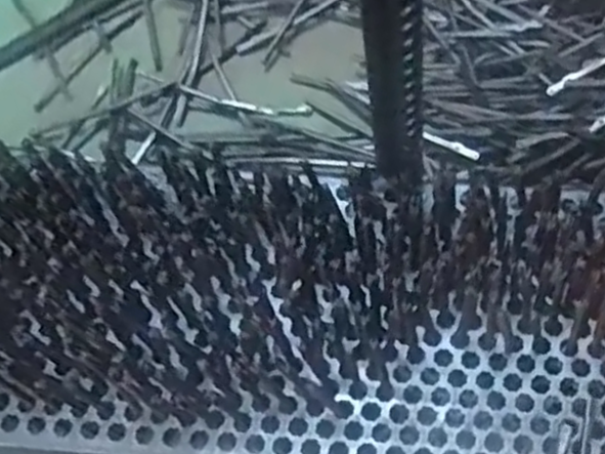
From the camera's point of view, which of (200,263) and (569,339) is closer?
(569,339)

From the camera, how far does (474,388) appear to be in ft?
1.007

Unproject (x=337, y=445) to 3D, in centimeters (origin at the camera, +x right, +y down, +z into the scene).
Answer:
(1.5, 9.1, 30.5)

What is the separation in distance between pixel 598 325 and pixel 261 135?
0.800 feet

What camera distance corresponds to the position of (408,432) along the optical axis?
30.1cm

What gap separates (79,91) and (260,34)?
0.123 m

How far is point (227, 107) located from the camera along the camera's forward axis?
49.8cm

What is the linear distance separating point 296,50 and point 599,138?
8.41 inches

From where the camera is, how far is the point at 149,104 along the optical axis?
50.6cm

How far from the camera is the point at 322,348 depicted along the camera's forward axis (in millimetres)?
326

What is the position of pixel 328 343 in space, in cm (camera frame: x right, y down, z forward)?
(1.2, 5.1, 32.6)

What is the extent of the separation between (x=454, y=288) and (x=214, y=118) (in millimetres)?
227

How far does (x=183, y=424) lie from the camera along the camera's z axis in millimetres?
323

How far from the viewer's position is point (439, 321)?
32.2cm

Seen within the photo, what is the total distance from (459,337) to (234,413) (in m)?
0.101

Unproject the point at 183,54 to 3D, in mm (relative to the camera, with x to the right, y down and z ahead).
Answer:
(-72, -107, 521)

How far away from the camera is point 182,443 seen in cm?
31.9

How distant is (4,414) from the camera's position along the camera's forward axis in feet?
1.110

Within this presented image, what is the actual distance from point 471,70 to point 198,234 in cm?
21.7
